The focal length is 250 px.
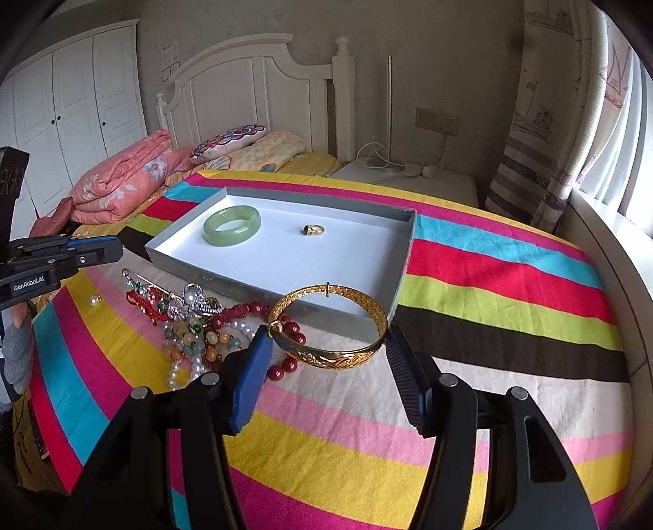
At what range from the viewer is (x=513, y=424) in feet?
0.155

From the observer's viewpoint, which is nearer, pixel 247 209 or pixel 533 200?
pixel 247 209

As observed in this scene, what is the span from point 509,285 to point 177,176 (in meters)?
1.235

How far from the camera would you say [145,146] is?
0.891 m

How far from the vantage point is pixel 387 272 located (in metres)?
0.243

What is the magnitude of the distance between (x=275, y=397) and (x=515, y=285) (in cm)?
26.3

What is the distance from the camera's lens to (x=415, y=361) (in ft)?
0.280

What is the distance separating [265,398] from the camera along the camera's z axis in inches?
6.10

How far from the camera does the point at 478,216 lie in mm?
333

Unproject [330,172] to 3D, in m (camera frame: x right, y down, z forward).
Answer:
(0.009, -0.372, 0.913)

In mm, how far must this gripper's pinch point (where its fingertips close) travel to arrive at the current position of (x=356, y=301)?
30

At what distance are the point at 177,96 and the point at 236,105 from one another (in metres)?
0.624

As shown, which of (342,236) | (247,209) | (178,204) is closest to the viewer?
(342,236)

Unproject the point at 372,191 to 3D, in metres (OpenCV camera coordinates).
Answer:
(0.071, -0.128, 0.395)

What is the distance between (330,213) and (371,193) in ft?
0.350

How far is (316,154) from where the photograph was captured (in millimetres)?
1033

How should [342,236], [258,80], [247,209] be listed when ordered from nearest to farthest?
[342,236]
[247,209]
[258,80]

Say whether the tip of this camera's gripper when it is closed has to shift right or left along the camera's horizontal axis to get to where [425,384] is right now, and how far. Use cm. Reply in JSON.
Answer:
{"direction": "right", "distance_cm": 3.1}

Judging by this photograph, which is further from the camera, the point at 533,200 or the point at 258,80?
the point at 258,80

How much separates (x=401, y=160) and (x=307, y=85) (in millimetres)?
539

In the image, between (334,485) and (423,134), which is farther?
(423,134)

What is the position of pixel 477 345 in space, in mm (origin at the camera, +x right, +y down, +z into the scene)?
(124, 63, 176)

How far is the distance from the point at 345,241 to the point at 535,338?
23.1 centimetres

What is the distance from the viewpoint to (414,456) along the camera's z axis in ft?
0.388

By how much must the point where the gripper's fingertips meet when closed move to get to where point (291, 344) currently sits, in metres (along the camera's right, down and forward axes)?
(-0.019, -0.001, -0.014)

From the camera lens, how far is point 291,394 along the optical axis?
0.158 metres

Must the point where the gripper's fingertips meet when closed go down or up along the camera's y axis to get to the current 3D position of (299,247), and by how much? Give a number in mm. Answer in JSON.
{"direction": "up", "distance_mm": 61}
